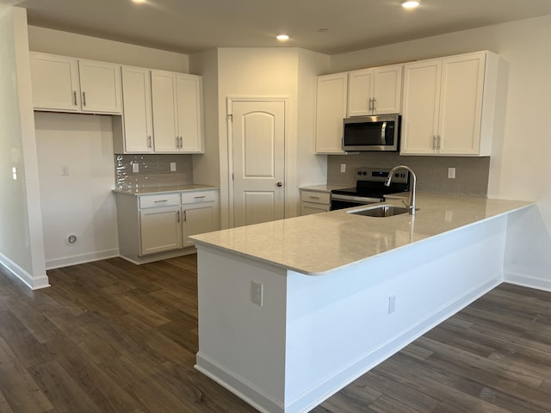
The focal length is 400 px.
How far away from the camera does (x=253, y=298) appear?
2084 mm

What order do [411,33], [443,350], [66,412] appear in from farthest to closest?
[411,33]
[443,350]
[66,412]

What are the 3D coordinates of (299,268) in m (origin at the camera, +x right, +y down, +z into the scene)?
(0.10, 0.27, 1.76)

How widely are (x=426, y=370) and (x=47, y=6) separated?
421cm

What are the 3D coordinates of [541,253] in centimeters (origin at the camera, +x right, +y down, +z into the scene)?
(264, 46, 397)

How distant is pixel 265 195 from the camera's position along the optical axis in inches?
202

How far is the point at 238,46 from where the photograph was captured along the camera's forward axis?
4.90m

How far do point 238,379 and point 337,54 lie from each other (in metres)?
4.36

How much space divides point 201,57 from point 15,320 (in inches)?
145

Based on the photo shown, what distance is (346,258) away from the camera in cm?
190

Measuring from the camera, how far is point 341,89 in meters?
4.85

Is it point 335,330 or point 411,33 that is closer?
point 335,330

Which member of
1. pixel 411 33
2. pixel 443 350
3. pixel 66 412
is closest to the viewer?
pixel 66 412

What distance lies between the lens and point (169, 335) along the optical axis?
2.96 m

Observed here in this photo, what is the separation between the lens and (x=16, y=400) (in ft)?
7.24

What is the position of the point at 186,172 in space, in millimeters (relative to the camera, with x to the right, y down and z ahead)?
(-1240, -473, 5582)

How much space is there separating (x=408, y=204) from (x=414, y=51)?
2016mm

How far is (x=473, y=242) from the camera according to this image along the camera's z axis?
3535 mm

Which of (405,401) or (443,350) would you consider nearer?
(405,401)

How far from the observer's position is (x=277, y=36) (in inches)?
174

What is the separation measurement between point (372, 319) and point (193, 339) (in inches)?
50.5

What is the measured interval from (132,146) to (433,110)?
3.36 metres

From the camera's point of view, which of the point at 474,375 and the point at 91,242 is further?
the point at 91,242
